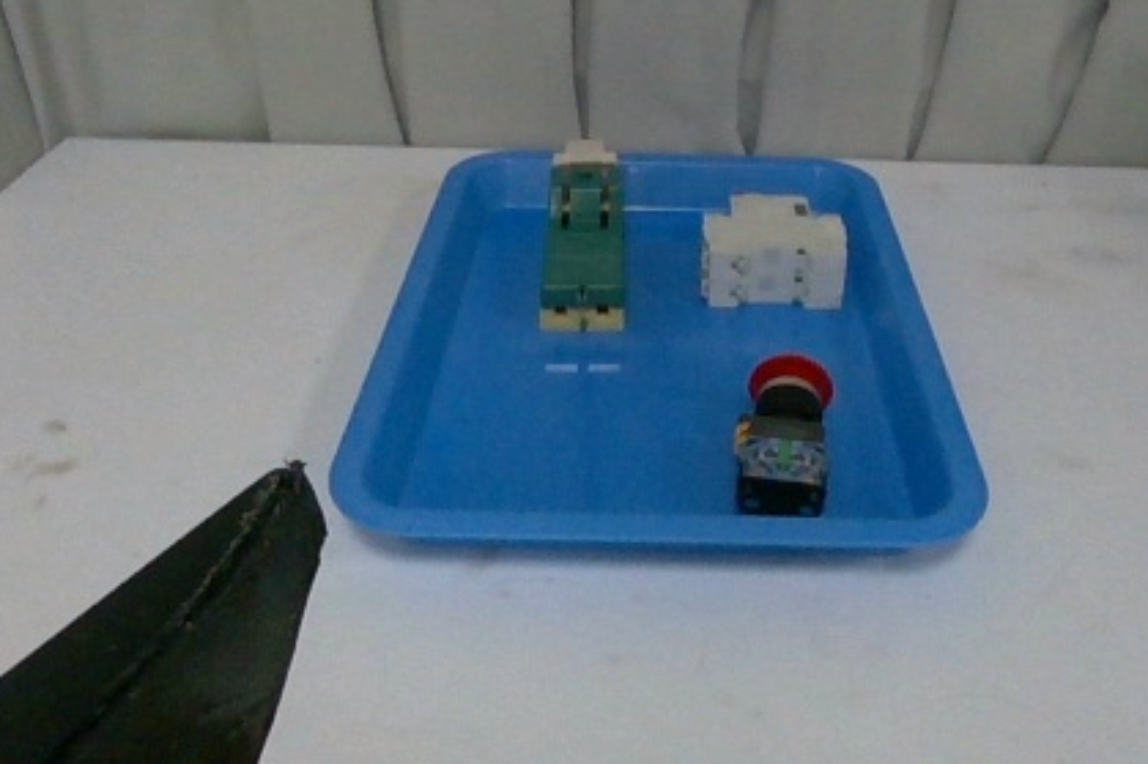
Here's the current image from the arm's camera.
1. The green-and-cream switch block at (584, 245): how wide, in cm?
4.2
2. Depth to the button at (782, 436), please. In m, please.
0.452
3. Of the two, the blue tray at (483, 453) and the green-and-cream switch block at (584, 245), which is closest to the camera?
blue tray
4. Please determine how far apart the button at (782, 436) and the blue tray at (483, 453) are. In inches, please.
5.4
